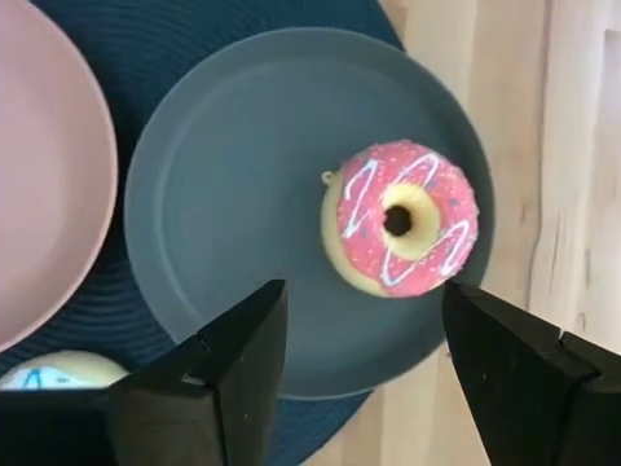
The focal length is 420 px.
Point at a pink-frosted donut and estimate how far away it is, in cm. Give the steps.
Location: (397, 205)
Edges: (399, 141), (399, 297)
Apparent span = 297 - 141 = 156 px
True span ≈ 7.9 cm
Distance from the camera = focal length · true span / apparent span = 420 · 7.9 / 156 = 21.3 cm
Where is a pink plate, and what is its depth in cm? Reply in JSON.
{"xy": [18, 136], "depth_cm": 21.7}
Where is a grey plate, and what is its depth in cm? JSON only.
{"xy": [305, 95], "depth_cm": 23.8}
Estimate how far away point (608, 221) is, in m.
0.269
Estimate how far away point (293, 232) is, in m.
0.239
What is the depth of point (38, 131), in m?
0.218
